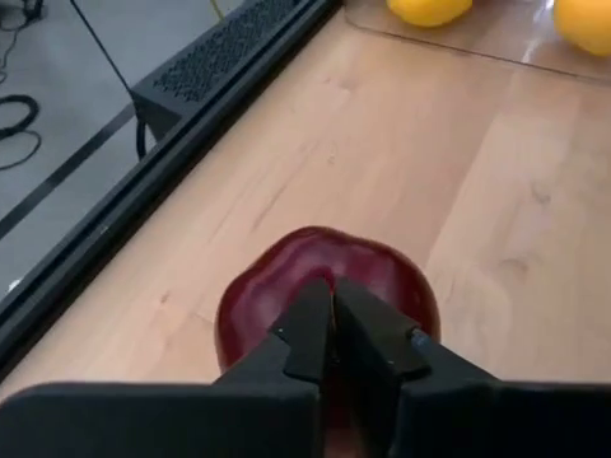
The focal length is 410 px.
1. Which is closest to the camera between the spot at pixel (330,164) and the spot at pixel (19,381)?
Closer: the spot at pixel (19,381)
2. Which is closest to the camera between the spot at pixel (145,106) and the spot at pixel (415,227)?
Closer: the spot at pixel (415,227)
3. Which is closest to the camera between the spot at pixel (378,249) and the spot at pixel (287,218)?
Closer: the spot at pixel (378,249)
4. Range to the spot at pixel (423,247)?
Somewhere near 22.6 centimetres.
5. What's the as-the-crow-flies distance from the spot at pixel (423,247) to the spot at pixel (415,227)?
Somewhere around 1.4 centimetres.
